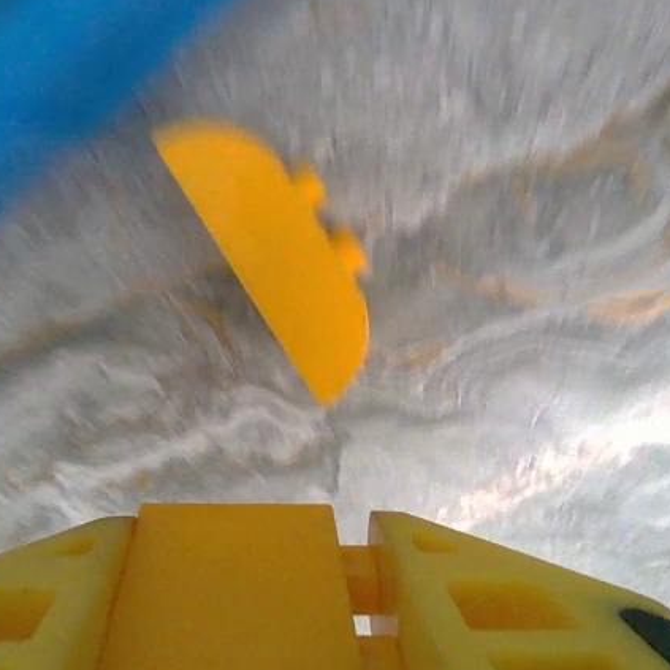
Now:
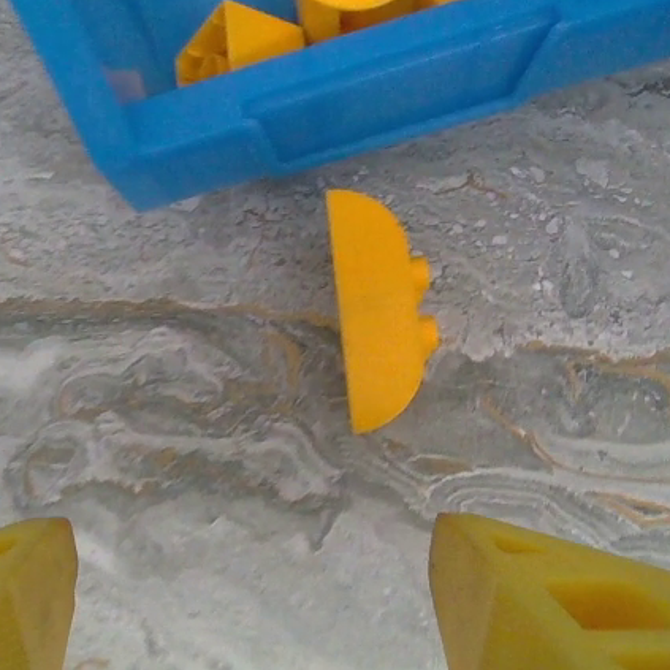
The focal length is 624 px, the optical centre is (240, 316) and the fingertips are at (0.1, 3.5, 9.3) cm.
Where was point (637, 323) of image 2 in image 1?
[575, 95]
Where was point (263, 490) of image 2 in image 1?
[255, 463]
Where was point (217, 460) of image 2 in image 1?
[194, 456]
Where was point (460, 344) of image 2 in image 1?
[387, 216]
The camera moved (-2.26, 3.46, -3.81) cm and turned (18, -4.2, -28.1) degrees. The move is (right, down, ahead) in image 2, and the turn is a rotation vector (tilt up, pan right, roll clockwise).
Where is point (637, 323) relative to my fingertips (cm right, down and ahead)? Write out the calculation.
In image 1: (575, 95)
Lens distortion: small
With the camera's turn undone = (575, 95) rotated by (-18, 4.2, 28.1) degrees = (648, 483)
Disparity in y = 483 - 323 = 160 px
Pixels from centre = 483 - 316 = 167 px
Depth = (focal length × move down - pixels from centre × move ahead) / disparity = (624 × 3.46 - 167 × (-3.81)) / 160 = (2159.04 - (-636.27)) / 160 = 2795.31 / 160 = 17.5 cm
Right of the camera ≈ 11.3 cm
Down from the camera ≈ 0.2 cm
From the fingertips = (right, down, depth) - fingertips = (11.3, 0.2, 17.5) - (0.1, 3.5, 9.3) = (11.2, -3.3, 8.2) cm
Would closing now pinch that exact spot? no
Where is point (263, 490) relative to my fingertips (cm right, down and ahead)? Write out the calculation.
In image 1: (255, 463)
Lens distortion: small
With the camera's turn undone = (255, 463) rotated by (-18, 4.2, 28.1) degrees = (172, 686)
Disparity in y = 686 - 490 = 196 px
Pixels from centre = 686 - 316 = 370 px
Depth = (focal length × move down - pixels from centre × move ahead) / disparity = (624 × 3.46 - 370 × (-3.81)) / 196 = (2159.04 - (-1409.7)) / 196 = 3568.74 / 196 = 18.2 cm
Right of the camera = (x - centre x) × depth / focal length = (263 - 240) × 18.2 / 624 = 0.7 cm
Down from the camera = (y - centre y) × depth / focal length = (490 - 316) × 18.2 / 624 = 5.1 cm
From the fingertips = (right, down, depth) - fingertips = (0.7, 5.1, 18.2) - (0.1, 3.5, 9.3) = (0.6, 1.6, 8.9) cm
Would closing now pinch that exact spot? no
